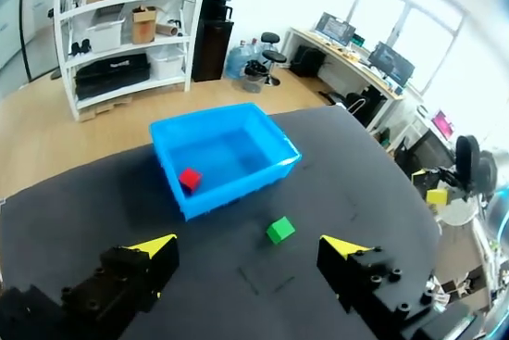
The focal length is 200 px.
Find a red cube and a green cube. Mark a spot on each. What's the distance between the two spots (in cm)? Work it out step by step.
Red cube: at (190, 177), depth ≈ 30.1 cm
Green cube: at (280, 228), depth ≈ 29.2 cm
Difference in the image plane ≈ 16.4 cm
Depth difference = 30.1 - 29.2 = 0.9 cm
Straight-line distance = sqrt(difference in the image plane^2 + depth difference^2) = sqrt(16.4^2 + 0.9^2) = 16.4 cm
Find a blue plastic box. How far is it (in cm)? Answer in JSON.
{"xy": [242, 153], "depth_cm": 40.4}
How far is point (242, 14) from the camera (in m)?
1.658
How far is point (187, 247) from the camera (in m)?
0.264
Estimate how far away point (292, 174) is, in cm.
40.9
